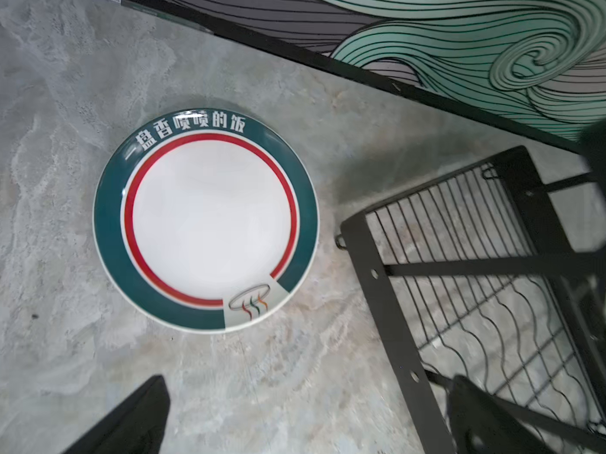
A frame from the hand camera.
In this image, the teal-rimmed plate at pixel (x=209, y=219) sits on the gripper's left.
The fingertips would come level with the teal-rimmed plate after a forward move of 20 cm.
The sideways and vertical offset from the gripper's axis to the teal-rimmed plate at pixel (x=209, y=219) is 10 cm left and 4 cm down.
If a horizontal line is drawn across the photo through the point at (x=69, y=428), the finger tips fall above it.
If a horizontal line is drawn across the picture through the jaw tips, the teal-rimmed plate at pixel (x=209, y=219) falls above it.
